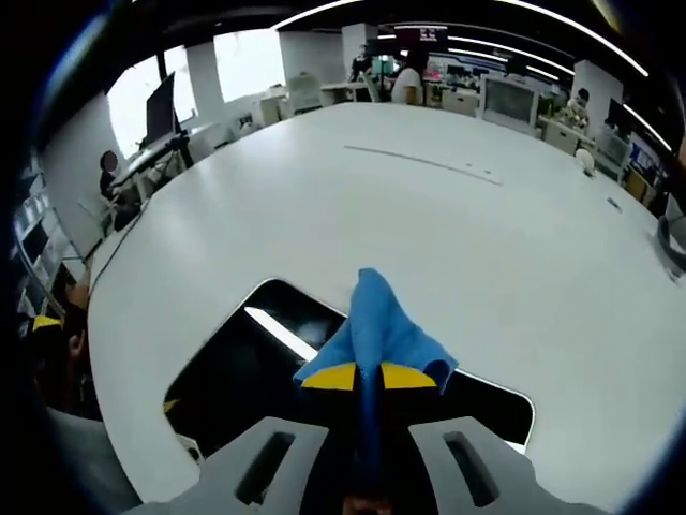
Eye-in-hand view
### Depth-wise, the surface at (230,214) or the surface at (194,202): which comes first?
the surface at (230,214)

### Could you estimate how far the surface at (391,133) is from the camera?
approximately 45.5 centimetres

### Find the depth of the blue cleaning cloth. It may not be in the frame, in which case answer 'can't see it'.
approximately 11.4 centimetres

